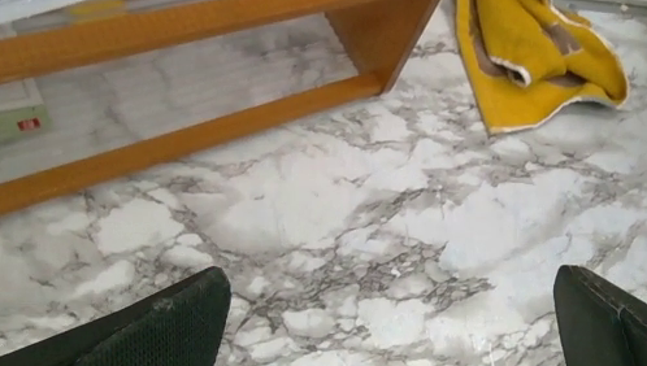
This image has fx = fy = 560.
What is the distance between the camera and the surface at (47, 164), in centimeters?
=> Somewhere near 44.9 cm.
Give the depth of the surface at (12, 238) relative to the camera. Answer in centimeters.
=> 42.3 cm, roughly.
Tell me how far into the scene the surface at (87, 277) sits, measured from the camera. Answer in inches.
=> Its depth is about 16.6 in.
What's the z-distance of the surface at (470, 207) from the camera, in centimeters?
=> About 50.7 cm from the camera.
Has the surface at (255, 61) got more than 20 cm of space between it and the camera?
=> yes
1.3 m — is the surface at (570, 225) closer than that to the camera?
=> yes
